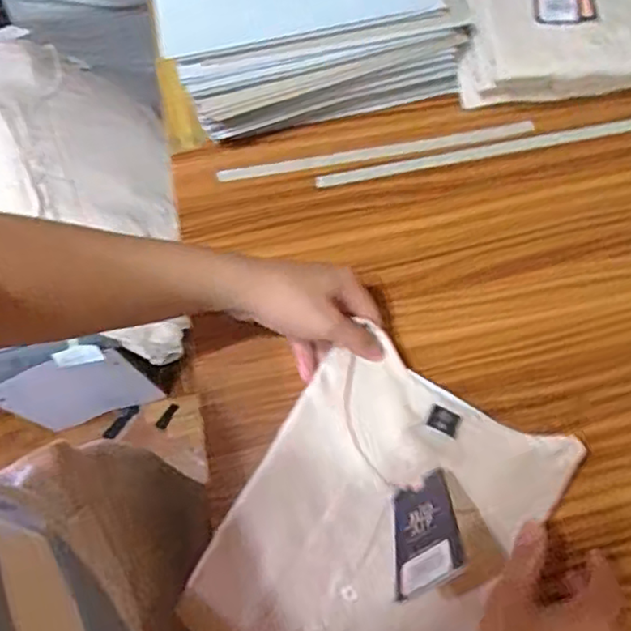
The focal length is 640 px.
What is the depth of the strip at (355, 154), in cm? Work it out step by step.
Edges: (218, 180), (534, 128)
True span ≈ 32.3 cm
Span in pixels = √((534 - 218)² + (180 - 128)²) = 320 px
Distance = focal length × true span / span in pixels = 640 × 32.3 / 320 = 64.6 cm
